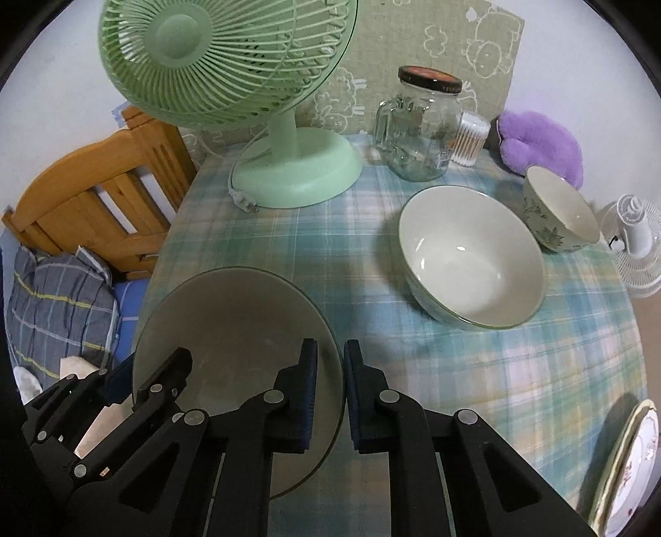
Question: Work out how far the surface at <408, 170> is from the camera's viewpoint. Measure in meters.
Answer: 0.278 m

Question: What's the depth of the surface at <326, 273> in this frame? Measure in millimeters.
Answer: 229 mm

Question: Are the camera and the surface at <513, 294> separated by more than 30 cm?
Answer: no

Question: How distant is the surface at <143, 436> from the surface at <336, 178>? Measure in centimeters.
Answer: 29.1 cm

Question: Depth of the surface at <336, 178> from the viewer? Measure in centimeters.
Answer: 27.8 cm

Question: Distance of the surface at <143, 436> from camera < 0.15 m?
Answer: yes

